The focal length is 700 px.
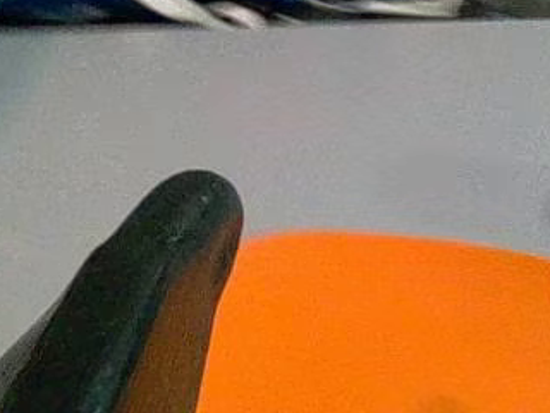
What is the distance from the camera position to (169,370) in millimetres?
76

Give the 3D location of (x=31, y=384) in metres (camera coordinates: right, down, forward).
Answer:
(-0.021, 0.015, 0.064)

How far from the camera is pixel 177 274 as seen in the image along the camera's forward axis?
0.254 ft

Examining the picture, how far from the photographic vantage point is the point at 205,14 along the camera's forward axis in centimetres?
65.5

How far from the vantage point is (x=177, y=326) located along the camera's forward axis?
0.078 meters

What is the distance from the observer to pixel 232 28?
61.6 cm

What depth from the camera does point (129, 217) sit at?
89mm

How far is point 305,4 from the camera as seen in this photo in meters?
0.729

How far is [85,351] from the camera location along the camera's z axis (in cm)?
6.5

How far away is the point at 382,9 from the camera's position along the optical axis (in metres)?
0.723
